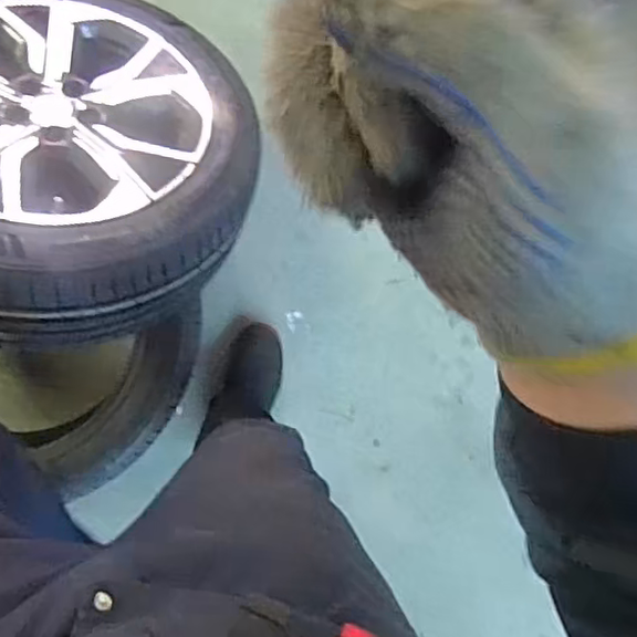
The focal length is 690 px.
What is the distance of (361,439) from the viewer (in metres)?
1.542

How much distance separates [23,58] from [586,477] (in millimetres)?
1067

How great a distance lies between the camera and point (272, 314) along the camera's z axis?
1516mm

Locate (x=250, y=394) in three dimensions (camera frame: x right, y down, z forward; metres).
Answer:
(-0.148, 0.145, 1.449)

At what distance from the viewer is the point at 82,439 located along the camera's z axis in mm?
1167

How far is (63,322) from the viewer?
941mm

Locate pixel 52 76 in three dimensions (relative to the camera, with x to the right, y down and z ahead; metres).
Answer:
(-0.441, -0.399, 1.054)

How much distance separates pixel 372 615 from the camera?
603 mm

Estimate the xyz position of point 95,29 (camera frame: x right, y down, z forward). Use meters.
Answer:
(-0.399, -0.515, 1.132)

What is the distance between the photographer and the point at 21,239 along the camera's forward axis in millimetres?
864

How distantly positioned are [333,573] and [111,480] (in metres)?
0.735

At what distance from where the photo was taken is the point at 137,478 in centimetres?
128.6

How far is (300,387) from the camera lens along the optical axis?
155.4cm

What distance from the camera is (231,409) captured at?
4.736 ft
